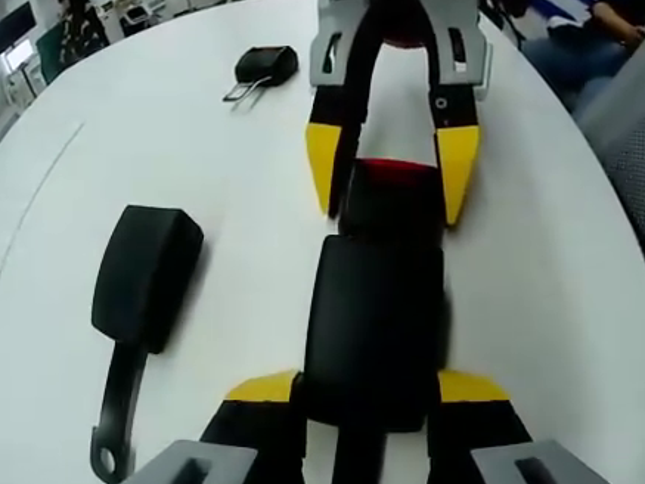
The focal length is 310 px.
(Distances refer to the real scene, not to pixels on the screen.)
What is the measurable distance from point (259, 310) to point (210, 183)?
10.0 cm

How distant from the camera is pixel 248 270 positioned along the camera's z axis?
0.16 meters

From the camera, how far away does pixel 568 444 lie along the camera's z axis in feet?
0.28

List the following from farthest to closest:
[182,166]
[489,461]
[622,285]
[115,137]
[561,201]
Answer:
[115,137]
[182,166]
[561,201]
[622,285]
[489,461]

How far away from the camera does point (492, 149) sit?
7.32 inches

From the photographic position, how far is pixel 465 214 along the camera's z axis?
0.16 meters

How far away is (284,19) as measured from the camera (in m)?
0.38

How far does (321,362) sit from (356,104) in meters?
0.13

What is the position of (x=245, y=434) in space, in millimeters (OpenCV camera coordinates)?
(-23, 53, 73)

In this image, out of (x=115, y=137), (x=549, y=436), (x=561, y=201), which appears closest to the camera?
(x=549, y=436)

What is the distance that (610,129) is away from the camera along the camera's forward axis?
0.17 metres

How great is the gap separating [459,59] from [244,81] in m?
0.20

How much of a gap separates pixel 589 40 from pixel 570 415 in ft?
3.34

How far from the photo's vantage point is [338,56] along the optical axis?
14.7 centimetres

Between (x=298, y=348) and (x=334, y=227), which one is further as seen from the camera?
(x=334, y=227)

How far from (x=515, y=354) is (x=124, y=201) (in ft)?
0.89

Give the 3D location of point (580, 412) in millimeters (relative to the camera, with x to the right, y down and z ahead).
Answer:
(116, 84, 92)

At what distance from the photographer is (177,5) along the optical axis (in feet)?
9.27

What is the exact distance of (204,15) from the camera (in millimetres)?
506

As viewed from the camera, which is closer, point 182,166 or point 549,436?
point 549,436

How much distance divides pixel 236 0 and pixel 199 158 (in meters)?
2.21

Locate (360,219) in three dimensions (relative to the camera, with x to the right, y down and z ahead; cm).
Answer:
(1.8, -1.0, 14.2)

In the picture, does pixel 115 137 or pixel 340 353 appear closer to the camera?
pixel 340 353
